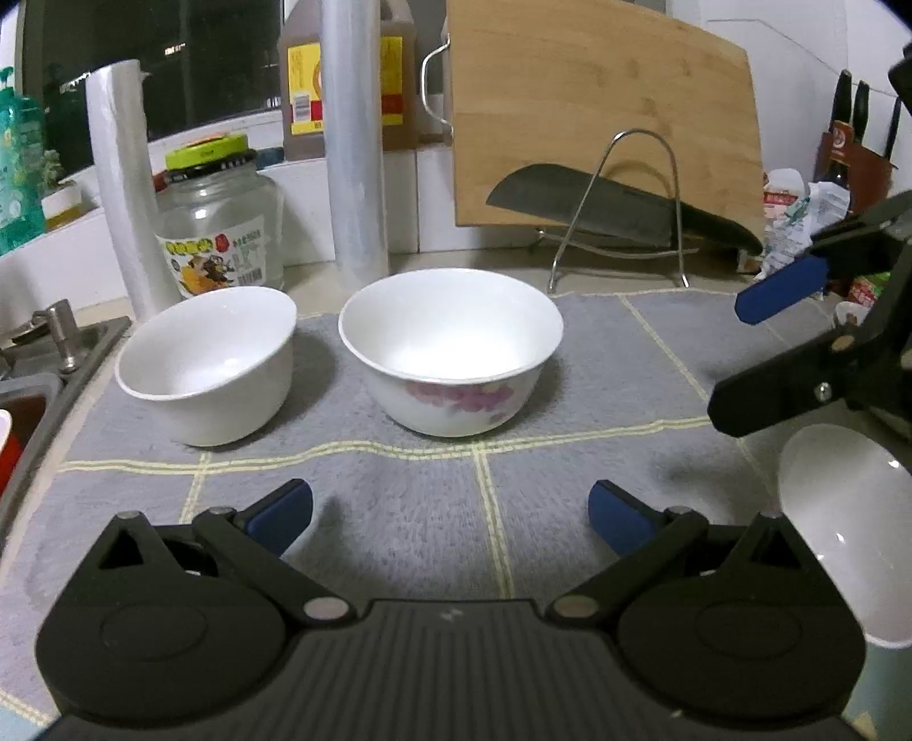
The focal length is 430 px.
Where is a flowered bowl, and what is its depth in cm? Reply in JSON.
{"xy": [451, 351], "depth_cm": 25.5}
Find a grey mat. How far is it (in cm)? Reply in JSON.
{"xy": [399, 513], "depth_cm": 17.5}
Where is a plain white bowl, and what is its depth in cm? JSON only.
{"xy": [211, 365], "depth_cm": 23.9}
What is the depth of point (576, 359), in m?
0.267
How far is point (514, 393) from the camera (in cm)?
18.3
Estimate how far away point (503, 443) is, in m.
0.209
